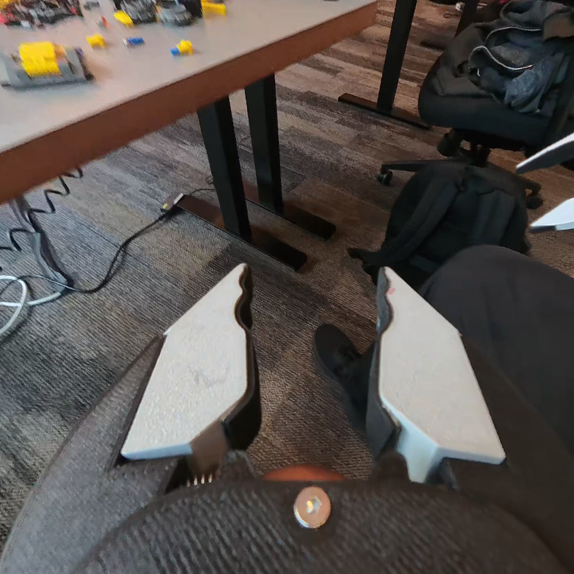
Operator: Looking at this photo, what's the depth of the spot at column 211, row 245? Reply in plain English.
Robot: About 112.5 cm from the camera.
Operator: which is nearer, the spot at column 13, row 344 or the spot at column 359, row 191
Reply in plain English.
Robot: Closer: the spot at column 13, row 344
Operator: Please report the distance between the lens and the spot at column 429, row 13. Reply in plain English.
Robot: 290.1 cm, roughly.
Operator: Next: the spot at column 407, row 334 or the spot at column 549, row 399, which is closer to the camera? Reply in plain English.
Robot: Going with the spot at column 407, row 334.
